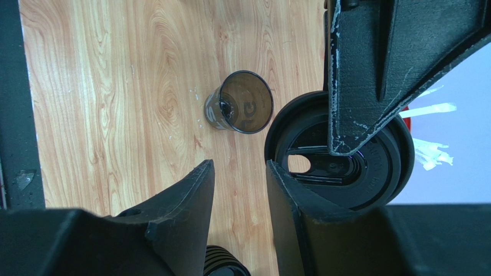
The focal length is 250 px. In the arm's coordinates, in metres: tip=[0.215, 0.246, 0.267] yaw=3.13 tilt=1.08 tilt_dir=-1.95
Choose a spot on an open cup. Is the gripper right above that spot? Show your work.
Open cup: pixel (242, 102)
Where the gripper would land: (147, 162)
Gap right in the picture ≈ 0.143 m
Gap up in the picture ≈ 0.099 m
Picture right, in the arm's axes = (cos(yaw), sin(yaw)) = (cos(3.13), sin(3.13)) = (-1.000, 0.012)
Picture up, in the arm's axes = (-sin(yaw), cos(yaw)) = (-0.012, -1.000)
Move = gap right · picture right + gap up · picture up = 0.143 · (-1.000, 0.012) + 0.099 · (-0.012, -1.000) = (-0.144, -0.097) m
New position = tip + move = (0.215, 0.246) + (-0.144, -0.097) = (0.071, 0.149) m
Distance to move = √((-0.144)² + (-0.097)²) = 0.174 m
Lined up (within 0.02 m)? 0.174 ≥ 0.02, so no
